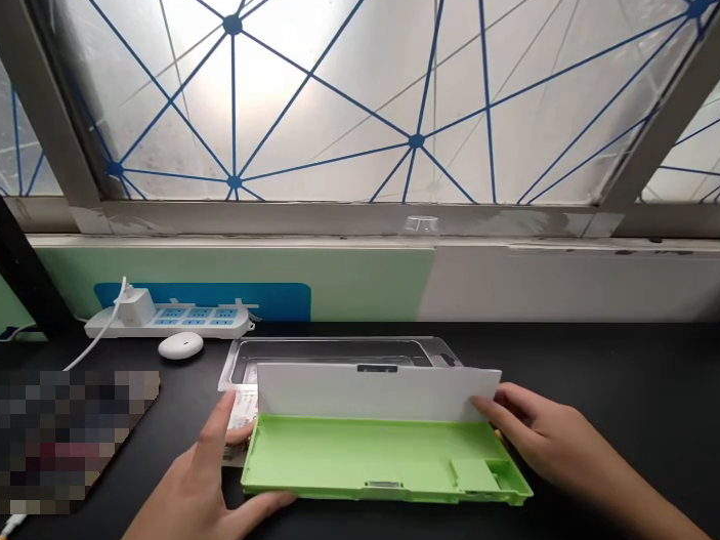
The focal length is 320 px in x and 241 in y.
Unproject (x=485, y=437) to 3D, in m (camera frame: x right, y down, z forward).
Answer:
(0.116, 0.209, 0.309)

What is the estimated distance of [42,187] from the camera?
46.4 cm

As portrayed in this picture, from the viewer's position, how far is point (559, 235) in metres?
0.617

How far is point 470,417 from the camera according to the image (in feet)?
1.048

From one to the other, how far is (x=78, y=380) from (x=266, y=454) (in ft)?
1.028

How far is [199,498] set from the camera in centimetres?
18.6

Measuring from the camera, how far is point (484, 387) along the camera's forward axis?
0.316 metres

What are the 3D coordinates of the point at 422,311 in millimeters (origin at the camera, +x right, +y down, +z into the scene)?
(103, 96, 575)

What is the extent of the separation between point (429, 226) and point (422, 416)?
0.338 metres

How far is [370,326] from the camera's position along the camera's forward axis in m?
0.604

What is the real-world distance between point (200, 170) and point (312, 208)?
18.0cm

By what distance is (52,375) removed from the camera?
0.328 metres

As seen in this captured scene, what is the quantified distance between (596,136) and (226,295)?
2.049ft

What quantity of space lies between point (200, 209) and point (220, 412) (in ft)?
1.323

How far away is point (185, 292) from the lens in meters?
0.483

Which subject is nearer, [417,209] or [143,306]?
[143,306]

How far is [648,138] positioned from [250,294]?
0.646 meters

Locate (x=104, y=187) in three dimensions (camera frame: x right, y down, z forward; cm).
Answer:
(-38.0, -16.4, 44.2)

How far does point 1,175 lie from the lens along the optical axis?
0.440 m
